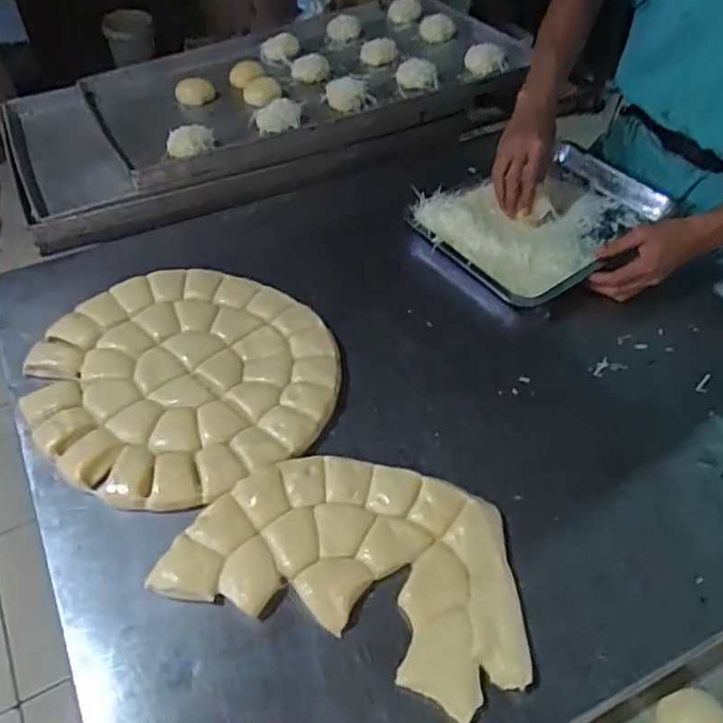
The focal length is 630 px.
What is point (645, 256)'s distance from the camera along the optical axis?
2.516ft

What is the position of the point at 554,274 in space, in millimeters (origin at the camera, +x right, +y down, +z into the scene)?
(249, -112, 810)

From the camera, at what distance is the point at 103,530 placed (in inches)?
23.41

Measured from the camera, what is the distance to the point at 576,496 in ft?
2.074

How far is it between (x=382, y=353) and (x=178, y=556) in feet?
1.072

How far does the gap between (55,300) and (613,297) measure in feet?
2.338

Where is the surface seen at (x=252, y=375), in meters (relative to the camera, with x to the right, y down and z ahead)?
(-0.120, 0.016, 0.698)

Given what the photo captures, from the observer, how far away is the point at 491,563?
57.1 cm

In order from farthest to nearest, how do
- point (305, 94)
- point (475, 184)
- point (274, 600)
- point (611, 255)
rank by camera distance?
point (305, 94) → point (475, 184) → point (611, 255) → point (274, 600)

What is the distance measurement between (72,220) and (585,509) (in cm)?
71.4

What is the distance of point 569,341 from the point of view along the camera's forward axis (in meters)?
0.756

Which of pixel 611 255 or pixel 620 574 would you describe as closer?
pixel 620 574

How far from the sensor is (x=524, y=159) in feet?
2.855

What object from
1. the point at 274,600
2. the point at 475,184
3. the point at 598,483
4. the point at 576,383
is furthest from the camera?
the point at 475,184

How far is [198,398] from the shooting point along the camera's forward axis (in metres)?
0.669

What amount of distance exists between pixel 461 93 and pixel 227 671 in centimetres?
90.1

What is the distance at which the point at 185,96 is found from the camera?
1043 mm

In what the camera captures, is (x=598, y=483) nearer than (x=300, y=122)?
Yes

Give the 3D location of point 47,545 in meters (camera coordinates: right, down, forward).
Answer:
(-0.291, 0.171, 0.589)

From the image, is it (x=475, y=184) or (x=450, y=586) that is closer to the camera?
(x=450, y=586)

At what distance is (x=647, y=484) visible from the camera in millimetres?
634

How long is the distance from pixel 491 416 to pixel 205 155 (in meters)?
0.506

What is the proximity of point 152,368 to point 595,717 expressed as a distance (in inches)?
20.76
